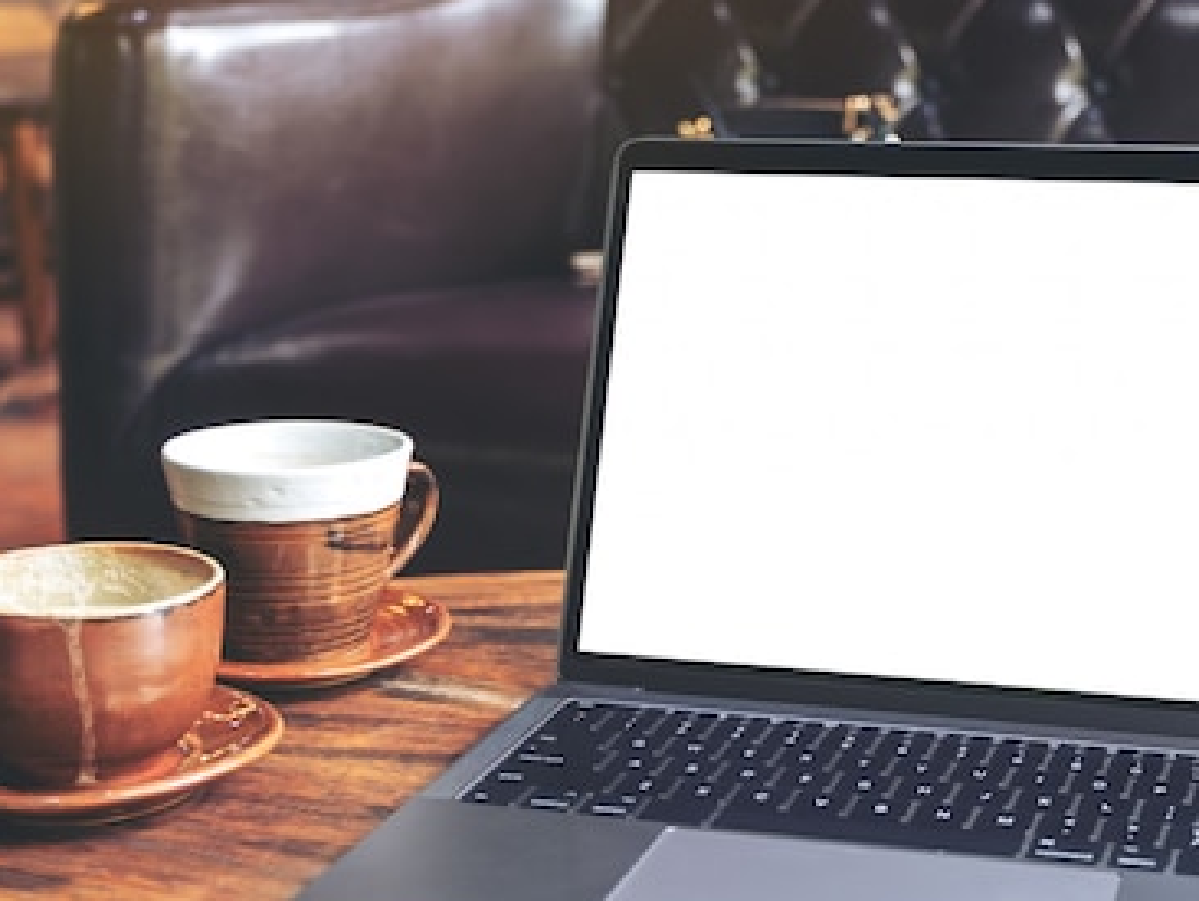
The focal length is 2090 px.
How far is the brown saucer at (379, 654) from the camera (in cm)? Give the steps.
Edge pixels: (247, 690), (442, 605)
Real span ≈ 9.0 cm
Span in the image = √((442 − 247)² + (690 − 605)²) = 213 px
Distance from the camera = focal length × real span ÷ span in the image = 2090 × 9.0 ÷ 213 = 88.3 cm
